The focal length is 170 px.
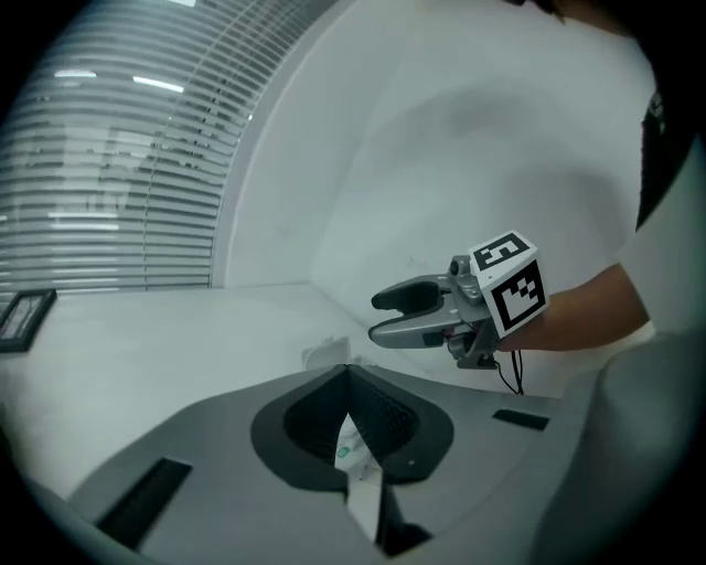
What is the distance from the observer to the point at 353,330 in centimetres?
41.6

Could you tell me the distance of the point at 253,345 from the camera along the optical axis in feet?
0.838

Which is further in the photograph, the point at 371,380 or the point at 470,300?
the point at 470,300

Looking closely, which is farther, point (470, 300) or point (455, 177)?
point (455, 177)

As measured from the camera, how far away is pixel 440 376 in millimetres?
342

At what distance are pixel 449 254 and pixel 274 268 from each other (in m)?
0.472

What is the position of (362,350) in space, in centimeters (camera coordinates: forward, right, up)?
(35.5, 2.1, -15.0)

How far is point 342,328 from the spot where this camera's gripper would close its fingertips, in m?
0.305

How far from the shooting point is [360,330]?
1.401ft

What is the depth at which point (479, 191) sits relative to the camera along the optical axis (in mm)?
279

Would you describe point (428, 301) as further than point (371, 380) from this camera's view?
Yes

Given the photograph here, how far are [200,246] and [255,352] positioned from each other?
28.2cm

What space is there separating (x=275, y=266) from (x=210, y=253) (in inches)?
7.23

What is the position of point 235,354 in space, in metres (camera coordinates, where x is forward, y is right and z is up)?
(0.223, -0.189, -0.115)

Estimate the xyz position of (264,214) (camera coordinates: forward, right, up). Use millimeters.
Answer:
(376, -225, 175)

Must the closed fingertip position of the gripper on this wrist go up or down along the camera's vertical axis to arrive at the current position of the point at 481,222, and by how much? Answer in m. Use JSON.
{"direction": "up", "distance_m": 0.182}

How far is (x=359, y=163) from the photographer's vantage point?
1.515 feet

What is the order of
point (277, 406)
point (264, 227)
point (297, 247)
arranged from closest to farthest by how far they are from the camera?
point (277, 406)
point (264, 227)
point (297, 247)

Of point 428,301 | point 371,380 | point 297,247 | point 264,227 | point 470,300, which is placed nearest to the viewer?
point 371,380

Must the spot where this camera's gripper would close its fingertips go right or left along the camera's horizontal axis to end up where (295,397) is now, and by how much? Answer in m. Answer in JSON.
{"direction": "left", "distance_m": 0.033}

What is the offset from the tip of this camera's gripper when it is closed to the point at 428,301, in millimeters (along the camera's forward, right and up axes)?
(124, 105, 26)

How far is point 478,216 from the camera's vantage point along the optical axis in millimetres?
289

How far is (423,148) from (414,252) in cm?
27.9

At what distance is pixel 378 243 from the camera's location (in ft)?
1.465

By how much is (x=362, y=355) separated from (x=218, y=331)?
0.937ft

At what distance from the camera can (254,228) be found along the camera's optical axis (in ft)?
1.229

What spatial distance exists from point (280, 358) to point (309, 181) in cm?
44.3
